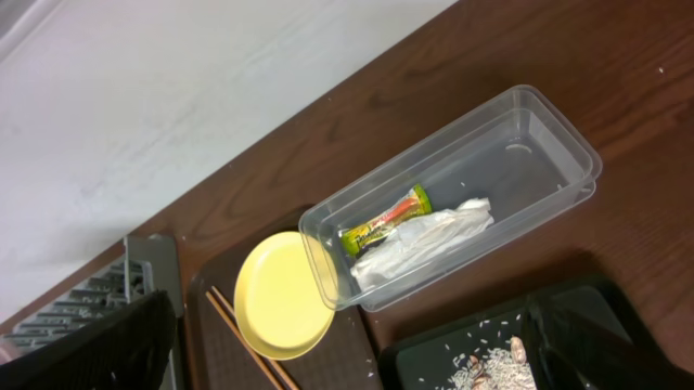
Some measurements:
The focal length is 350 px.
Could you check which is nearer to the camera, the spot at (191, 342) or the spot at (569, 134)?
the spot at (569, 134)
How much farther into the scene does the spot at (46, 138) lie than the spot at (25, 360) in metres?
0.465 meters
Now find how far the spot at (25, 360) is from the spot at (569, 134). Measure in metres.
0.410 meters
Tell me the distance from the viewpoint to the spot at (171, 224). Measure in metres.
0.723 meters
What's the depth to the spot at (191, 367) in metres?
0.582 meters
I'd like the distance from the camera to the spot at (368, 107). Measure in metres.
0.591 meters
